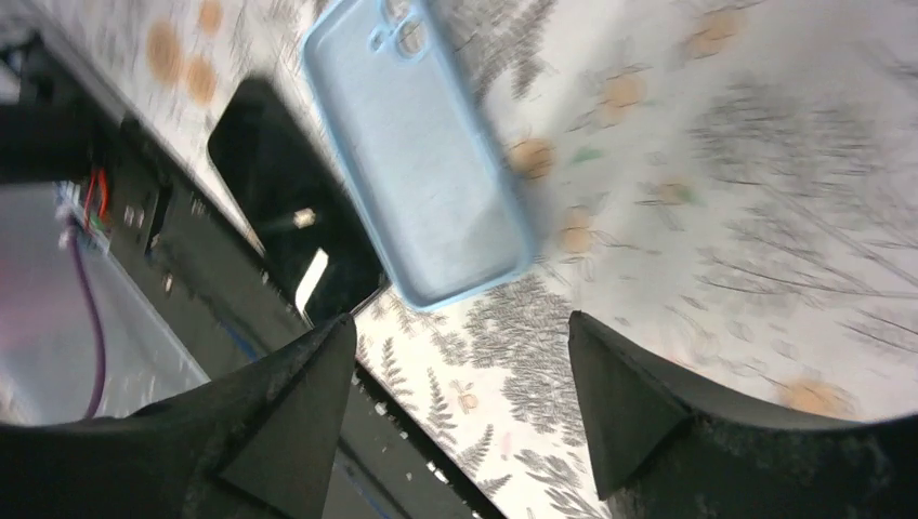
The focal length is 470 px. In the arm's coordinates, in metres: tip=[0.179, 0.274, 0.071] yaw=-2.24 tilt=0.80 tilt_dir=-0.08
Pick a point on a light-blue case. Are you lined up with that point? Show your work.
Light-blue case: at (429, 178)
Spot straight below the gripper: (541, 273)
Offset right in the picture ~ -0.055 m
Offset up in the picture ~ 0.041 m
Picture right, in the arm's axes = (cos(yaw), sin(yaw)) = (cos(-2.24), sin(-2.24)) = (-0.620, -0.784)
Picture up, in the arm's axes = (-sin(yaw), cos(yaw)) = (0.784, -0.620)
Move = offset right * picture right + offset up * picture up = -0.055 * (-0.620, -0.784) + 0.041 * (0.784, -0.620) = (0.066, 0.018) m
Goal = tip + move = (0.179, 0.274) + (0.066, 0.018) = (0.245, 0.292) m
Distance to move = sqrt(0.066**2 + 0.018**2) = 0.068 m
Lined up (within 0.02 m)? 0.068 >= 0.02, so no
